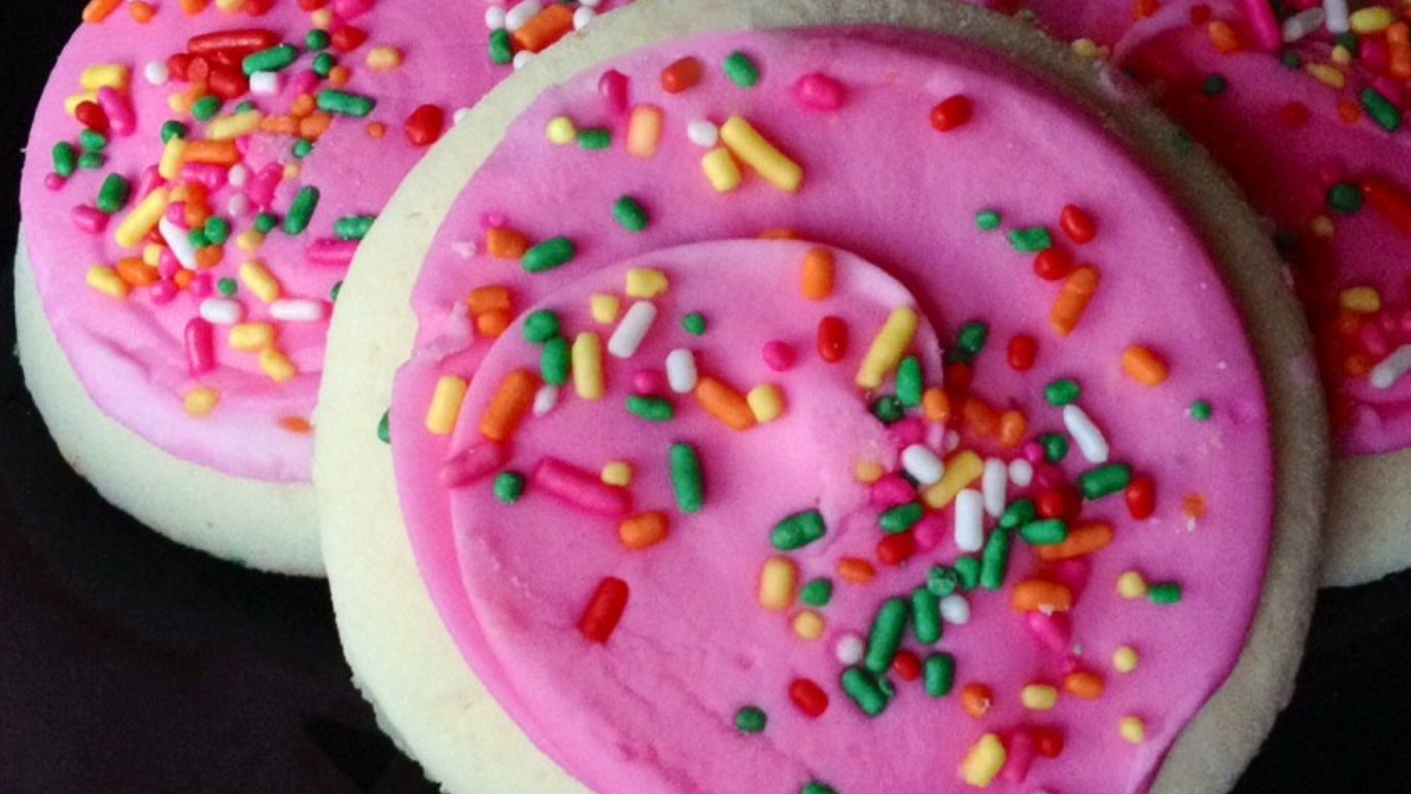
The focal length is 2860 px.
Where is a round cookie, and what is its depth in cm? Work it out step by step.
Pixel: (824, 474)
Edge pixels: (391, 207), (1250, 749)
Size in the image = √((1250 − 391)² + (749 − 207)²) = 1016 px
Real size ≈ 6.7 cm
Depth = focal length × real size ÷ size in the image = 2860 × 6.7 ÷ 1016 = 18.9 cm
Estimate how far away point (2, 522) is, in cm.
20.8
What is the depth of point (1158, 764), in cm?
19.1
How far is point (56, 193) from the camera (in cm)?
21.2
